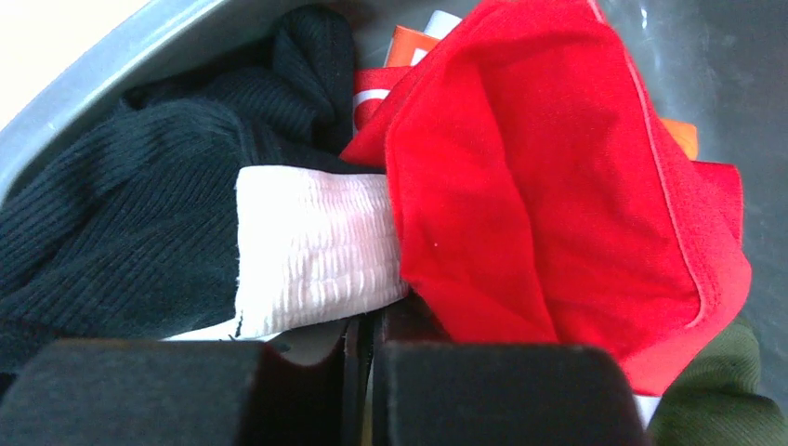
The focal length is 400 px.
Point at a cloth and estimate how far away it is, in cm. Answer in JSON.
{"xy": [570, 243], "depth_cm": 10.1}
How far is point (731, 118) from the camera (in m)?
0.14
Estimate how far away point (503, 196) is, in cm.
9.6
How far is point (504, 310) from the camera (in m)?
0.09
